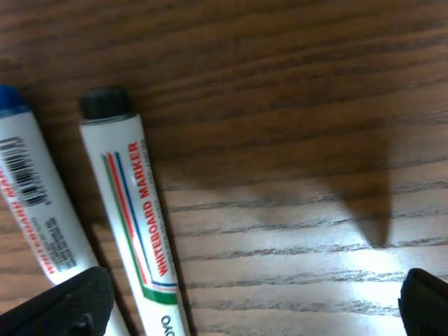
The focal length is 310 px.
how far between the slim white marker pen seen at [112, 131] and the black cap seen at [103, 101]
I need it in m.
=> 0.009 m.
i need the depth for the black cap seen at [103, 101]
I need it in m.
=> 0.083 m.
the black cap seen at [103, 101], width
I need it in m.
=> 0.013 m.
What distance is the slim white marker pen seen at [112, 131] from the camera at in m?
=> 0.082 m.
